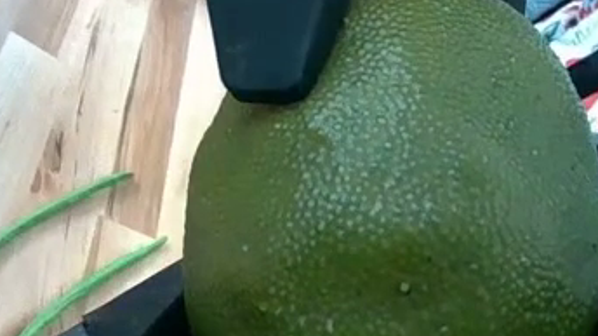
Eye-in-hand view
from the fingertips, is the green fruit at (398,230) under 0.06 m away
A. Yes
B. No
A
